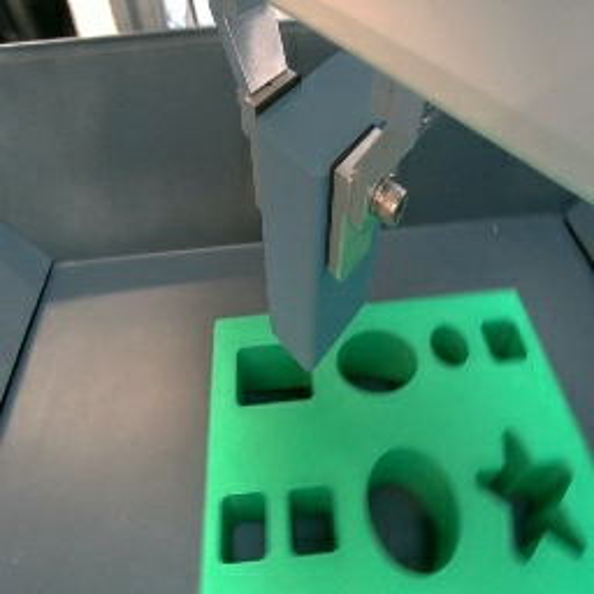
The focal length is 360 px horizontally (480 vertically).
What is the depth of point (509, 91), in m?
0.06
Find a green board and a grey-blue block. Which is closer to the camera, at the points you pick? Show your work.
Green board: pixel (437, 446), depth ≈ 21.8 cm
Grey-blue block: pixel (300, 140), depth ≈ 11.3 cm
Depths: 11.3 < 21.8
Answer: grey-blue block
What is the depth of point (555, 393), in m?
0.23
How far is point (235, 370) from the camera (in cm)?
24.7
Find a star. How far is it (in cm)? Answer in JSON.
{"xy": [534, 493], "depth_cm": 23.0}
